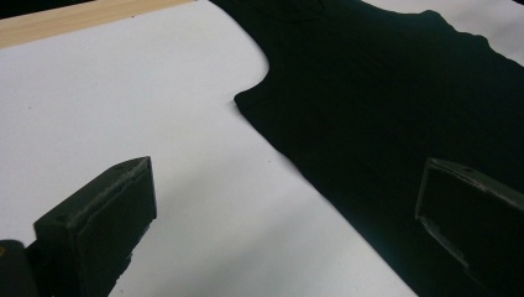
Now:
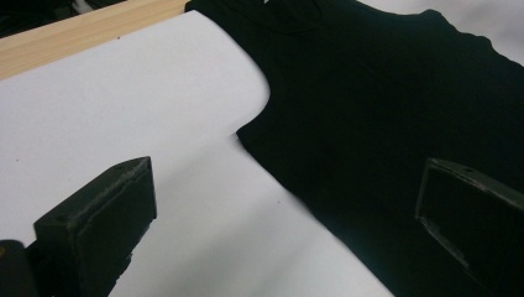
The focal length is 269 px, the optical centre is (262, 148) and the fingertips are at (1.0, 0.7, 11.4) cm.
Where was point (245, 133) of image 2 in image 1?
[241, 99]
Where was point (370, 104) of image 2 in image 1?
[364, 84]
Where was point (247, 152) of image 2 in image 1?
[243, 117]
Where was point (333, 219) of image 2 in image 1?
[321, 179]
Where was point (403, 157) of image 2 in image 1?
[394, 131]
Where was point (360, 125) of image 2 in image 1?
[353, 100]
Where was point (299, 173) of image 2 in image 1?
[291, 138]
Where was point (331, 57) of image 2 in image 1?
[330, 43]
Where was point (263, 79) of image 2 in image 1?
[263, 57]
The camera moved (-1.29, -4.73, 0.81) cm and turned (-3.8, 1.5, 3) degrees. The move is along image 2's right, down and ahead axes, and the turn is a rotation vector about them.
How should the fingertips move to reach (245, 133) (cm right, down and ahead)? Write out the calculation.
Match in image 1: (241, 99)
Lens distortion: small
Without the rotation = (241, 99) rotated by (3.8, -1.5, -3) degrees = (230, 82)
Shift in y = 82 - 133 = -51 px
Pixels from centre = 82 - 148 = -66 px
Depth = (focal length · move down - pixels from centre · move ahead) / shift = (269 · (-4.73) - (-66) · 0.81) / (-51) = (-1272.37 - (-53.46)) / (-51) = -1218.91 / (-51) = 23.9 cm
Right of the camera = (x - centre x) · depth / focal length = (245 - 262) · 23.9 / 269 = -1.5 cm
Down from the camera = (y - centre y) · depth / focal length = (133 - 148) · 23.9 / 269 = -1.3 cm
From the fingertips = (right, down, depth) - fingertips = (-1.5, -1.3, 23.9) - (1.0, 0.7, 11.4) = (-2.5, -2.0, 12.5) cm
Is that point where the fingertips would close? no
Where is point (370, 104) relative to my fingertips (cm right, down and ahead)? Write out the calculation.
Match in image 1: (364, 84)
Lens distortion: small
Without the rotation = (364, 84) rotated by (3.8, -1.5, -3) degrees = (354, 60)
Shift in y = 60 - 104 = -44 px
Pixels from centre = 60 - 148 = -88 px
Depth = (focal length · move down - pixels from centre · move ahead) / shift = (269 · (-4.73) - (-88) · 0.81) / (-44) = (-1272.37 - (-71.28)) / (-44) = -1201.09 / (-44) = 27.3 cm
Right of the camera = (x - centre x) · depth / focal length = (370 - 262) · 27.3 / 269 = 11.0 cm
Down from the camera = (y - centre y) · depth / focal length = (104 - 148) · 27.3 / 269 = -4.5 cm
From the fingertips = (right, down, depth) - fingertips = (11.0, -4.5, 27.3) - (1.0, 0.7, 11.4) = (10.0, -5.2, 15.9) cm
Is that point where the fingertips would close? no
